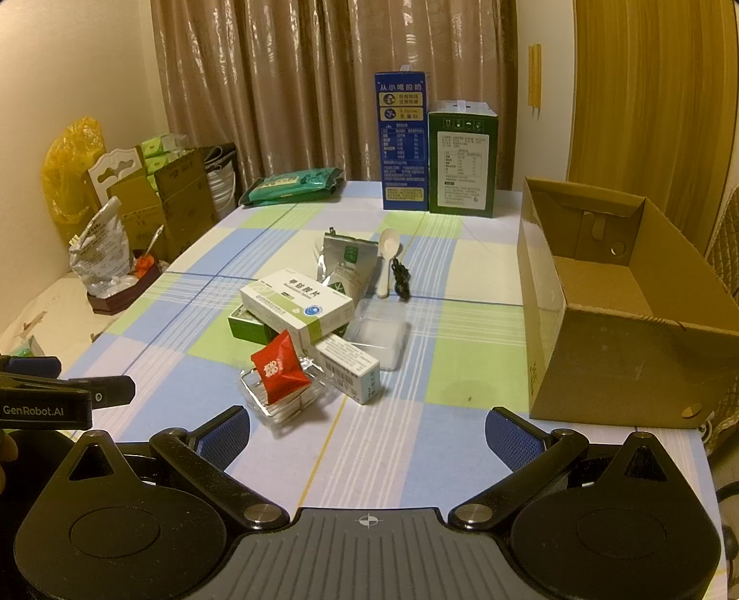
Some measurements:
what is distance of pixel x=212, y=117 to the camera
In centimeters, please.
Around 166.6 cm.

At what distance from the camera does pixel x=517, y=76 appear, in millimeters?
Its depth is about 1231 mm.

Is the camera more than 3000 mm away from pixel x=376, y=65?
No

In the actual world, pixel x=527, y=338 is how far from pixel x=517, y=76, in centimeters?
It comes to 139.4 cm.

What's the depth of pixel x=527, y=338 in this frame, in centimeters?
That's 37.5 cm.

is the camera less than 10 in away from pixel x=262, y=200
No

